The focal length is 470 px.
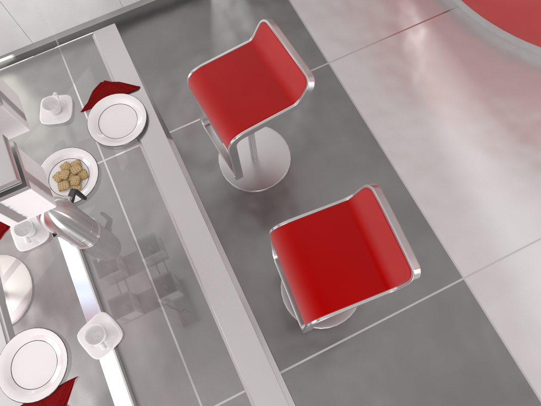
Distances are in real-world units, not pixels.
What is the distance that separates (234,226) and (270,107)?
833mm

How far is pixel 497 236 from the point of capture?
8.29 feet

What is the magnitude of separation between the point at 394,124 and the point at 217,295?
1.75m

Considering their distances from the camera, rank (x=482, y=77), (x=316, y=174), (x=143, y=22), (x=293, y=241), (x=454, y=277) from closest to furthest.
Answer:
(x=293, y=241), (x=454, y=277), (x=316, y=174), (x=482, y=77), (x=143, y=22)

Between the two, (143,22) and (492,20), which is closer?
(492,20)

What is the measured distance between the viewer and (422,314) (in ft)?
7.90

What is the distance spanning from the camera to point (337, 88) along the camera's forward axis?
2.86m

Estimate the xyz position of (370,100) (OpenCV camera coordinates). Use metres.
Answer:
(0.60, -0.62, 2.83)

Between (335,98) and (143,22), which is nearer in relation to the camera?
(335,98)

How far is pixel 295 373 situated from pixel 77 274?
1.27 metres

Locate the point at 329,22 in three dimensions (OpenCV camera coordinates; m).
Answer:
(0.38, -1.16, 3.02)

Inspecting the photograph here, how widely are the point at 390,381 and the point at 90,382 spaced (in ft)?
4.88

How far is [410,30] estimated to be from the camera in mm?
2984

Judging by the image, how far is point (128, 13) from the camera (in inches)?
122

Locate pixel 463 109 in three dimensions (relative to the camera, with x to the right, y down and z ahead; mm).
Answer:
(1148, -555, 2786)

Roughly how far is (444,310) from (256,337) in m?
1.36

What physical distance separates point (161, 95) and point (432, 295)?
6.39ft

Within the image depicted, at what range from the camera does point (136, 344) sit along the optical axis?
56.6 inches

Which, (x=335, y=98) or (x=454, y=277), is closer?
(x=454, y=277)

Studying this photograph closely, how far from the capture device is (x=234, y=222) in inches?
102

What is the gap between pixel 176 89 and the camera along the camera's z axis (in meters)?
2.90

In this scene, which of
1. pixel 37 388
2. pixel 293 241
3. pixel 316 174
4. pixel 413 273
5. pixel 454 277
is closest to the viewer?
pixel 37 388

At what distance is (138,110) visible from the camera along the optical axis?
170 centimetres
